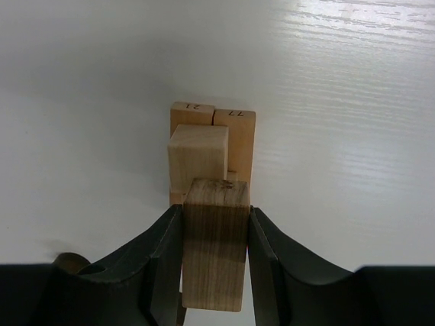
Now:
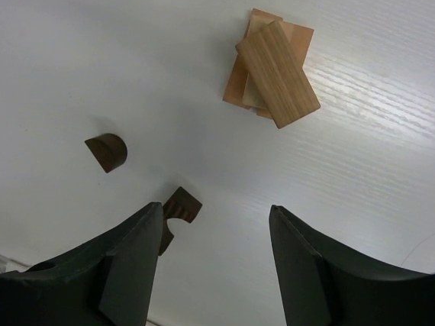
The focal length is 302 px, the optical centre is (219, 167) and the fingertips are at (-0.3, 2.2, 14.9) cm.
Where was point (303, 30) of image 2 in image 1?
[241, 122]
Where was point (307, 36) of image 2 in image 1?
[249, 124]
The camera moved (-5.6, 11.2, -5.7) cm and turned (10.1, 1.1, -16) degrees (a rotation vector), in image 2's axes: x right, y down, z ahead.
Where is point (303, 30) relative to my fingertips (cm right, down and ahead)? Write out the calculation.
In image 1: (241, 122)
Lens distortion: small
With the camera's turn undone = (241, 122) rotated by (-10.1, -1.1, 16) degrees = (239, 182)
Shift in y = 182 − 30 = 152 px
Pixels from centre = 182 − 167 = 15 px
Depth = (focal length × move down − pixels from centre × move ahead) / shift = (302 × 11.2 − 15 × (-5.7)) / 152 = (3382.4 − (-85.5)) / 152 = 3467.9 / 152 = 22.8 cm
Right of the camera ≈ 6.4 cm
Down from the camera ≈ -10.5 cm
From the fingertips = (right, down, depth) − fingertips = (6.4, -10.5, 22.8) − (-0.3, 2.2, 14.9) = (6.7, -12.7, 7.9) cm
Between the fingers? no
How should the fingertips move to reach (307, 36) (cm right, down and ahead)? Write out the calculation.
In image 1: (249, 124)
Lens distortion: small
With the camera's turn undone = (249, 124) rotated by (-10.1, -1.1, 16) degrees = (246, 186)
Shift in y = 186 − 36 = 150 px
Pixels from centre = 186 − 167 = 19 px
Depth = (focal length × move down − pixels from centre × move ahead) / shift = (302 × 11.2 − 19 × (-5.7)) / 150 = (3382.4 − (-108.3)) / 150 = 3490.7 / 150 = 23.3 cm
Right of the camera ≈ 6.9 cm
Down from the camera ≈ -10.3 cm
From the fingertips = (right, down, depth) − fingertips = (6.9, -10.3, 23.3) − (-0.3, 2.2, 14.9) = (7.2, -12.5, 8.4) cm
Between the fingers? no
